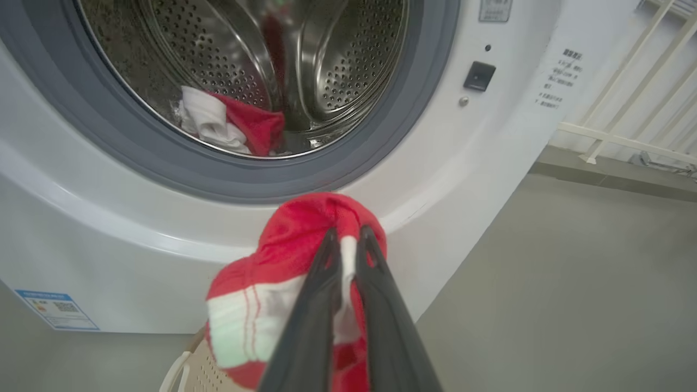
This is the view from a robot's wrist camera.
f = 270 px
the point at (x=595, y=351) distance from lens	550 millimeters
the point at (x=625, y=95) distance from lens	1138 millimeters
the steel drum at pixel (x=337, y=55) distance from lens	481 millimeters
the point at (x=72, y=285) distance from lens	308 millimeters
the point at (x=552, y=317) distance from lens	606 millimeters
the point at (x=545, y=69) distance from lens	207 millimeters
